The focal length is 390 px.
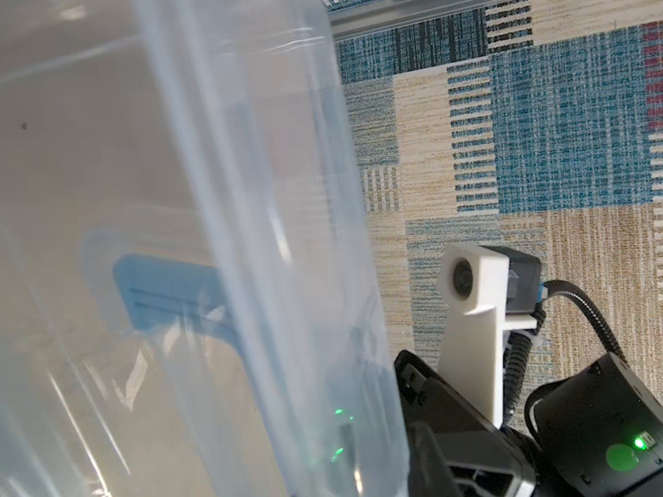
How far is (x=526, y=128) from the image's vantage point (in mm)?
515

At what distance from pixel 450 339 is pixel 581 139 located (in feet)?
1.387

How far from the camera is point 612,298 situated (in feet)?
1.613

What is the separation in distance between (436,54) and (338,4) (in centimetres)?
16.3

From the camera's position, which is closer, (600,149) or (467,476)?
(467,476)

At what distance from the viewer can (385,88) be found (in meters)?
0.600

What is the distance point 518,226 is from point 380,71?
31.1 cm

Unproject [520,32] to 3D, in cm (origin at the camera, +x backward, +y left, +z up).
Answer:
(-50.4, -26.8, 28.6)

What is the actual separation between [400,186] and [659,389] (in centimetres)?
44.3

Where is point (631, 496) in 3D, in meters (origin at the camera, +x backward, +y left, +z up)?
(-0.204, -0.167, -0.129)

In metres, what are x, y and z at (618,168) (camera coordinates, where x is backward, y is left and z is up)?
(-0.471, -0.383, 0.100)

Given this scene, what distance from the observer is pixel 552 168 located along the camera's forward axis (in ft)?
1.660

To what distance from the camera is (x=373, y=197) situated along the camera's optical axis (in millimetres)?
629

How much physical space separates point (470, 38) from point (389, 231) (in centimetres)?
29.8

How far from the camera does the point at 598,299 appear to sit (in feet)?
1.638

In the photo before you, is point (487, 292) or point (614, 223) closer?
point (487, 292)

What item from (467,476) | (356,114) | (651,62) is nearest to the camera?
(467,476)

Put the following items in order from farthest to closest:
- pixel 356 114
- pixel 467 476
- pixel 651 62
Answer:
pixel 356 114 → pixel 651 62 → pixel 467 476

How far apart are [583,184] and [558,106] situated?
0.352 feet

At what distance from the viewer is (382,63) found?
1.960ft

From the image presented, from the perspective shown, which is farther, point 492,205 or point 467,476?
point 492,205

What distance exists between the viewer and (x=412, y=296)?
2.031 feet

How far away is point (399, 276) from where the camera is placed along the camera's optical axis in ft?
2.051
